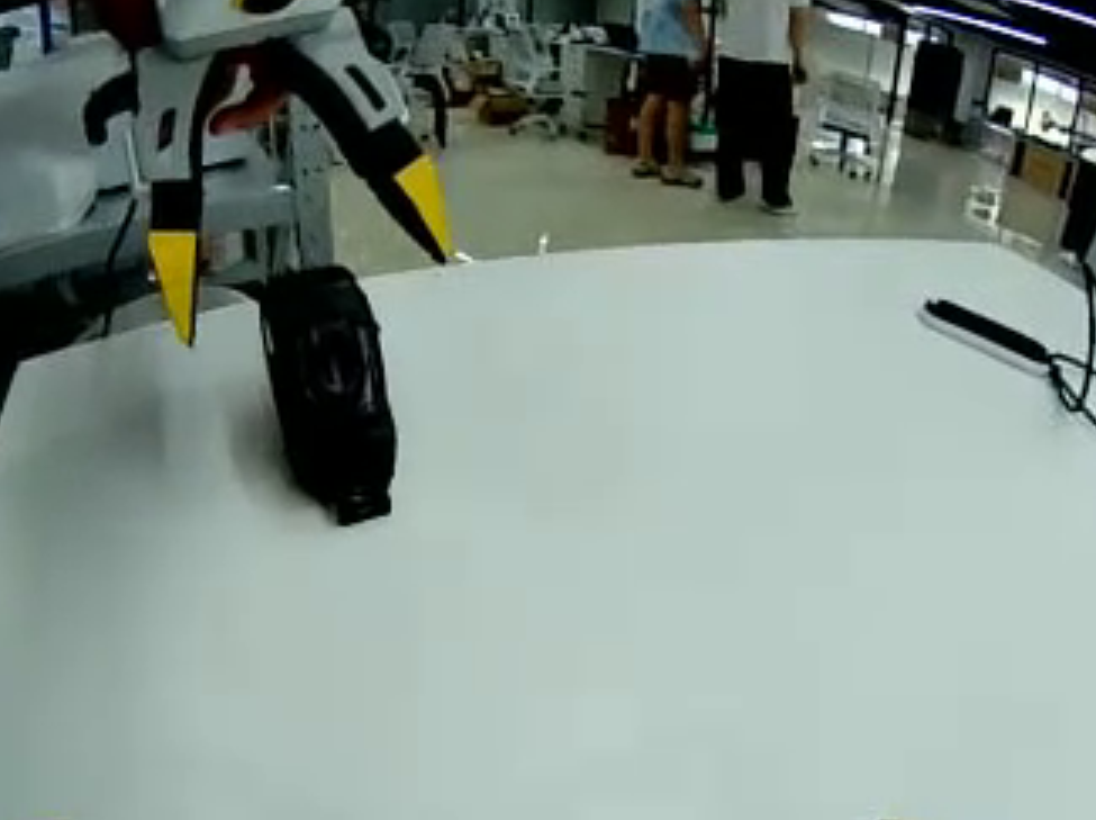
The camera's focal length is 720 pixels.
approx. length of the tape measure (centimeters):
11
